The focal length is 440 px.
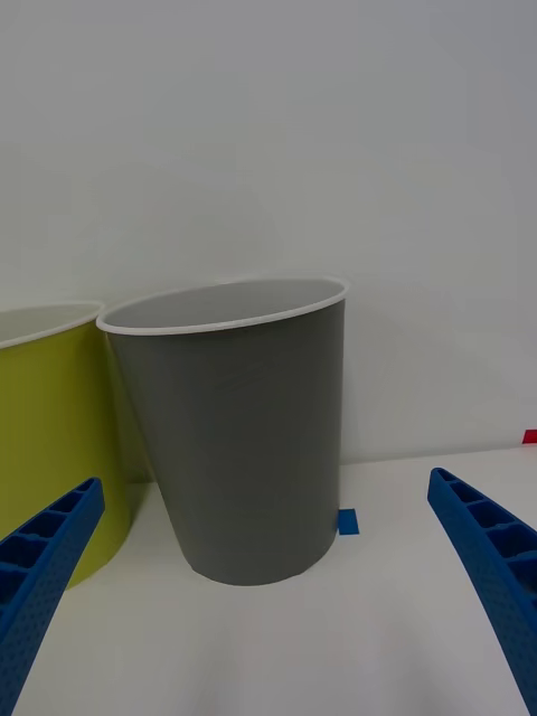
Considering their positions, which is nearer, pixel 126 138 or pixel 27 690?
pixel 27 690

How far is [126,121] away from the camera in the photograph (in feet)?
1.380

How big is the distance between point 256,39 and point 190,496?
16.07 inches

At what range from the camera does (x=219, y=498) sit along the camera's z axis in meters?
0.338

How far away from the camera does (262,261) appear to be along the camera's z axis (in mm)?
459

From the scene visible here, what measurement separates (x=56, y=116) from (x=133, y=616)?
457 mm

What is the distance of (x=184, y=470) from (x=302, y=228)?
0.265 metres

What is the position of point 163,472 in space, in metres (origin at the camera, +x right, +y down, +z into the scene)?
(-0.081, 0.090, 0.355)

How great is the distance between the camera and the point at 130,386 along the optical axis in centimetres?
32.9

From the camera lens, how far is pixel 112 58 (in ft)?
1.332

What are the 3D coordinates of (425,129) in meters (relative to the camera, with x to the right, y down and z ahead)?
(0.154, -0.220, 0.413)

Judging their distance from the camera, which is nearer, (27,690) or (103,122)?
(27,690)

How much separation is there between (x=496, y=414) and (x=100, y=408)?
43.2 cm

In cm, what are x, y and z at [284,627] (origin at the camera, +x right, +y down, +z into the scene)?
(1.5, 19.6, 32.2)

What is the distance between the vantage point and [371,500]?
45.0cm

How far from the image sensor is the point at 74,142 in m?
0.427

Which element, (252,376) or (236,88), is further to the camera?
(236,88)

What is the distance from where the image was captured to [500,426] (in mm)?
512

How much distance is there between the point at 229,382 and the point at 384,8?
1.196 ft

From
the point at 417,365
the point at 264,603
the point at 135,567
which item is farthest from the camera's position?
the point at 417,365

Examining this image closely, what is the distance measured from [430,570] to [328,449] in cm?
12.7

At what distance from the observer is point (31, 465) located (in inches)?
13.57

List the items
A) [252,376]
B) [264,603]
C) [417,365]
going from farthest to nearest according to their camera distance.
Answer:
[417,365] → [264,603] → [252,376]
